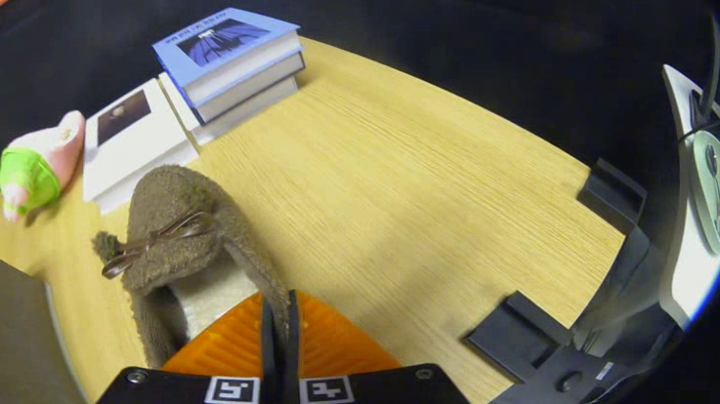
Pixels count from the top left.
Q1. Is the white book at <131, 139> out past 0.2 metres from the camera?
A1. yes

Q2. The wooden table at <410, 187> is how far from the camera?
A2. 0.283 metres

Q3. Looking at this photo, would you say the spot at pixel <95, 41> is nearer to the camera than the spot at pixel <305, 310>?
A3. no

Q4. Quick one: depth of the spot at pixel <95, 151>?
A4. 0.331 metres

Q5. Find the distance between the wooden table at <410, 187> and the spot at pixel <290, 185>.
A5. 0.112 metres

